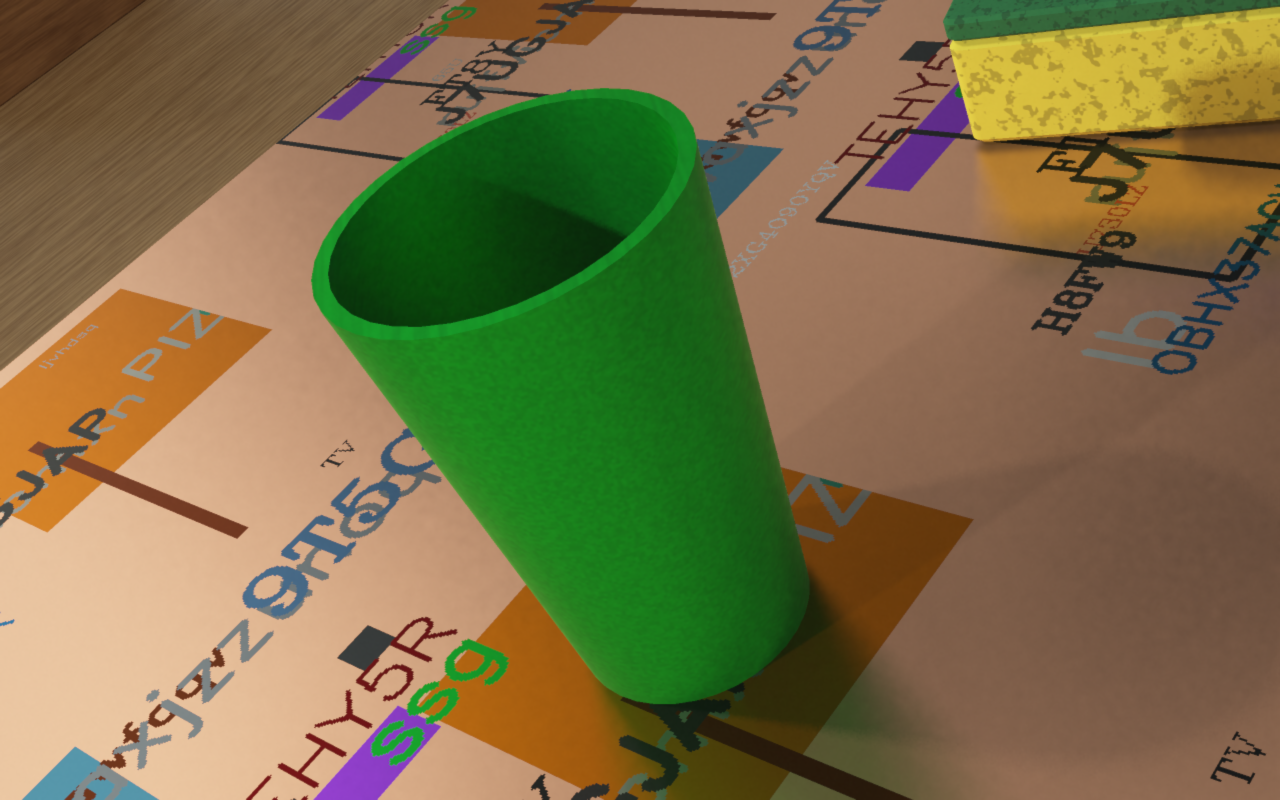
The distance between the lens and the cup at pixel x=583, y=379 is 25.2 cm.
Between the point at x=517, y=198 and the point at x=867, y=53, the greater distance from the camera belongs to the point at x=867, y=53.
Out of the point at x=1251, y=509 and the point at x=398, y=148, closest to the camera is the point at x=1251, y=509.
distance from the cup at pixel x=583, y=379 to the point at x=1251, y=509 is roughly 12.7 cm
In the depth comparison of the point at x=1277, y=19 and the point at x=213, y=484, the closer one is the point at x=1277, y=19.
Measured from the camera, the point at x=172, y=495 is 42.0 cm away.
The vector from the point at x=213, y=484 to the point at x=1277, y=19 has a length of 27.2 cm.
